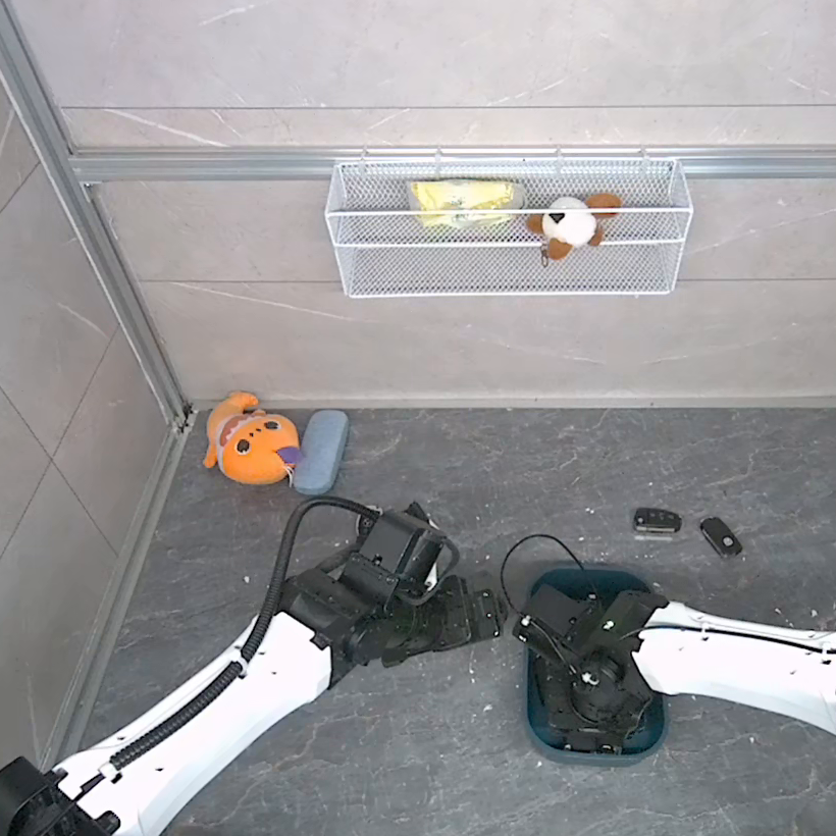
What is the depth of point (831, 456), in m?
1.17
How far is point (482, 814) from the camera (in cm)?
83.1
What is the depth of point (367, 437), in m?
1.20
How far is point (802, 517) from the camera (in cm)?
109.3
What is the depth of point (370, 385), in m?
1.25
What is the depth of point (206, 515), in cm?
110.5
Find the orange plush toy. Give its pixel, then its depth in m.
(248, 443), 1.070 m
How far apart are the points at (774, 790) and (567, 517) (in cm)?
43.8
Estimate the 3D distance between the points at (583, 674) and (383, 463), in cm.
60.6
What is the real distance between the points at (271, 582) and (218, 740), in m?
0.56
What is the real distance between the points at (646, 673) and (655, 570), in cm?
43.2
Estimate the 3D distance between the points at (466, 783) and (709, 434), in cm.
65.8
